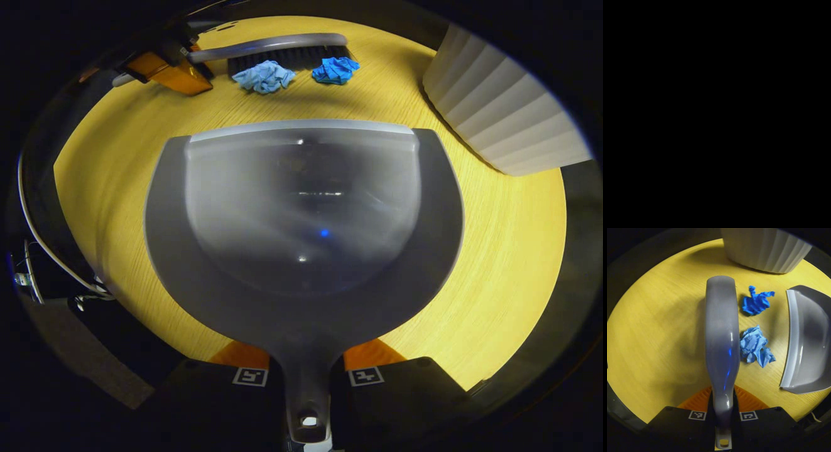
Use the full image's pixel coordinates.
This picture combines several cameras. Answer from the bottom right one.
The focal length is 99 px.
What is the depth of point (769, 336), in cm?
14.1
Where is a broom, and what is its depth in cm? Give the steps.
Position in the image: (721, 334)
Opposite edges: (706, 363), (739, 362)
Size in pixels = √((739 - 706)² + (363 - 362)²) = 33 px
True size ≈ 2.9 cm
Depth = focal length × true size / size in pixels = 99 × 2.9 / 33 = 8.7 cm
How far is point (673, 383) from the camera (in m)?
0.138
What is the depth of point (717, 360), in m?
0.080
